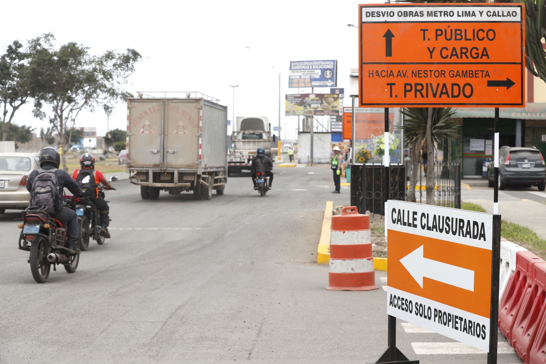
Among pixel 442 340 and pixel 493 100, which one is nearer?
pixel 442 340

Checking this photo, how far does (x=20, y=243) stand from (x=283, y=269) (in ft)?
12.6

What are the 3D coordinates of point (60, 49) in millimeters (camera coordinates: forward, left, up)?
(32292, 10829, 6755)

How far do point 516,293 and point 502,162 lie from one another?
65.9 ft

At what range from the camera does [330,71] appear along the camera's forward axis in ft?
236

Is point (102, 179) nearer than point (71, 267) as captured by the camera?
No

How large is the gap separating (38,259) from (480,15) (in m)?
6.74

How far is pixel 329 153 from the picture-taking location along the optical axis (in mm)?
62206

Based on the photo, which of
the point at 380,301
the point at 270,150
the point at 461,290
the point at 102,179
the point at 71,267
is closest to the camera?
the point at 461,290

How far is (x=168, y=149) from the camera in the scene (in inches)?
796

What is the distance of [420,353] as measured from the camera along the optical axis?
5.50 m

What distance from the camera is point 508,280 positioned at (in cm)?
626

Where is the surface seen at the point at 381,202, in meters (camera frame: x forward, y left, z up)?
(14.95, -2.57, -0.49)

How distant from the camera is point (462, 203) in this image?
17.3m

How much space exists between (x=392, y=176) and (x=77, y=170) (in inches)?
293

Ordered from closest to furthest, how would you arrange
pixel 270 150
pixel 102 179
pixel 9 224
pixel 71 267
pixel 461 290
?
pixel 461 290
pixel 71 267
pixel 102 179
pixel 9 224
pixel 270 150

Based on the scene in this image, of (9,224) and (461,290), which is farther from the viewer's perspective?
(9,224)

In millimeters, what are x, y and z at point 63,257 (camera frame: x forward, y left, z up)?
(8905, 2951, -1063)

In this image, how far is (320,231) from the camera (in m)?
14.1

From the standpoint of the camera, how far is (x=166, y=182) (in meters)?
20.6

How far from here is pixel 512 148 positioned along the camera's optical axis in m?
24.6

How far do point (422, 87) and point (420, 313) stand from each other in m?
4.95

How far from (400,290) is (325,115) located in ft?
215
